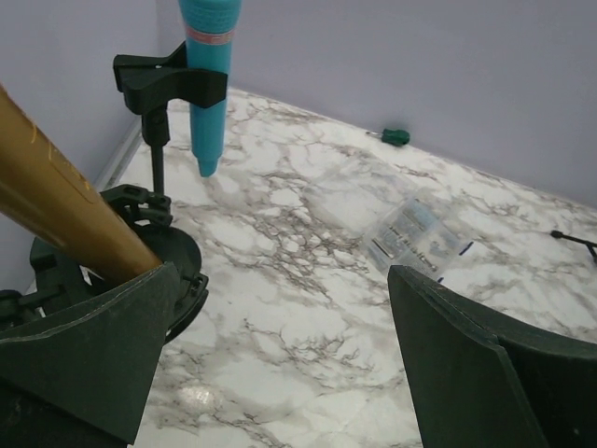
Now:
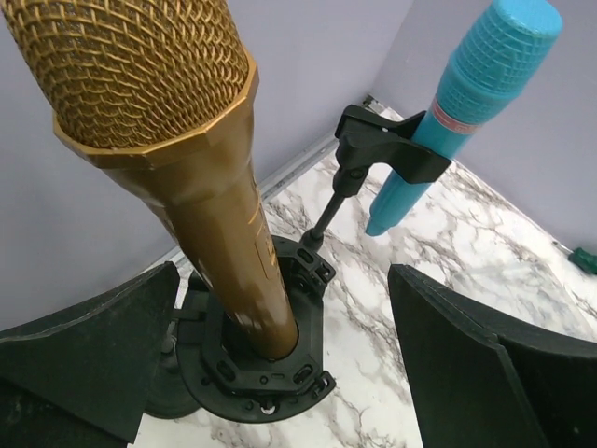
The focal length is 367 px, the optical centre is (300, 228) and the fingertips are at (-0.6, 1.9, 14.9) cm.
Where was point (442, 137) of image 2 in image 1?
[208, 54]
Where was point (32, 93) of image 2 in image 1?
out of view
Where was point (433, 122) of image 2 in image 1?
[194, 45]
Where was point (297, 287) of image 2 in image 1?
[150, 233]
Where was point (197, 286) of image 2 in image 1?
[45, 265]
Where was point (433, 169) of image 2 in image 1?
[216, 85]
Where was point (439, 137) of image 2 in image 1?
[206, 55]
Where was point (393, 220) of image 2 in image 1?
[216, 151]
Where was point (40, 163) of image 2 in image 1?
out of view
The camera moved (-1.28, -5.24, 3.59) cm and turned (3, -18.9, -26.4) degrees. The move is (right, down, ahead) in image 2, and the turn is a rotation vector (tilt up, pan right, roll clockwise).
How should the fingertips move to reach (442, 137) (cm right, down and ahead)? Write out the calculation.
Same point in image 1: (208, 54)
Lens distortion: small
Corrected for the turn = (208, 54) rotated by (-3, 18.9, 26.4) degrees = (408, 80)
Disparity in y = 80 - 137 = -57 px
Pixels from centre = 80 - 228 = -148 px
Depth = (focal length * move down - pixels from centre * move ahead) / disparity = (367 * (-5.24) - (-148) * 3.59) / (-57) = (-1923.08 - (-531.32)) / (-57) = -1391.76 / (-57) = 24.4 cm
Right of the camera = (x - centre x) * depth / focal length = (442 - 300) * 24.4 / 367 = 9.4 cm
Down from the camera = (y - centre y) * depth / focal length = (137 - 228) * 24.4 / 367 = -6.1 cm
Offset = (right, down, depth) - fingertips = (9.4, -6.1, 24.4) - (-0.6, 1.9, 14.9) = (10.0, -8.0, 9.5) cm
Would the fingertips close on that exact spot? no
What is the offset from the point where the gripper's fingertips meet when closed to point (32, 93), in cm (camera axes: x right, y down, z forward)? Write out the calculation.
Same point in image 1: out of view, so can't triangulate
Depth by eye ≈ 22.0 cm
Right of the camera ≈ -16.4 cm
Down from the camera ≈ -8.2 cm
Offset = (right, down, depth) - fingertips = (-16.4, -8.2, 22.0) - (-0.6, 1.9, 14.9) = (-15.8, -10.1, 7.1) cm
Would the fingertips close on that exact spot? no
